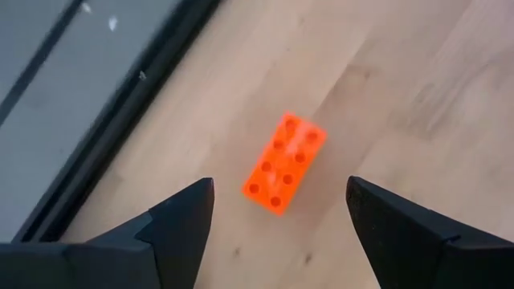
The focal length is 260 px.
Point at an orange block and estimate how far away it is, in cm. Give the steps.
Location: (285, 163)
Opposite edges: (260, 205), (307, 121)
Span in pixels = √((307 - 260)² + (205 - 121)²) = 96 px
True span ≈ 6.2 cm
Depth = focal length · true span / span in pixels = 260 · 6.2 / 96 = 16.8 cm
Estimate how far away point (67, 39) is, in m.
0.225
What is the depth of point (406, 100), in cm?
17.7
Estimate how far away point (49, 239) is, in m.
0.196
